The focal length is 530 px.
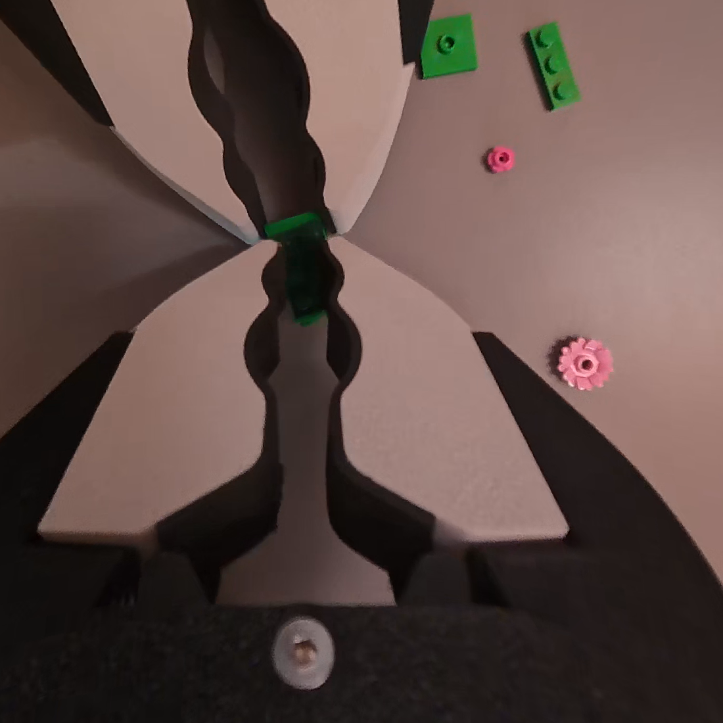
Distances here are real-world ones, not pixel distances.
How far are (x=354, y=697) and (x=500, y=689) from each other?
0.51 inches

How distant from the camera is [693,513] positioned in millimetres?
179

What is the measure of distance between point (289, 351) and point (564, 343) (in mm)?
84

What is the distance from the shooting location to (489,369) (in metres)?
0.092

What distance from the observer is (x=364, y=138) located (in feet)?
0.394

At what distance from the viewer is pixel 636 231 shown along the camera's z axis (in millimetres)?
162

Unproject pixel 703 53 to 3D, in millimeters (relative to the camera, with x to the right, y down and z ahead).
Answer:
(98, -90, 153)

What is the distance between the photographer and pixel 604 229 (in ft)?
0.532

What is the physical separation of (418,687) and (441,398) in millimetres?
41

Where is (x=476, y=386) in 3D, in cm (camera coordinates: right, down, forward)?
(1.7, 0.3, 8.8)

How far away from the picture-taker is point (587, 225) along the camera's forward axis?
0.531 feet

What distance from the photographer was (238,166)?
0.428 feet

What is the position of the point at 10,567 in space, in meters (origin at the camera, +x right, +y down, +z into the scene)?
(-0.040, 0.023, 0.060)

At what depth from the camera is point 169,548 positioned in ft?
0.216

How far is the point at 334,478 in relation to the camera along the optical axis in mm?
78
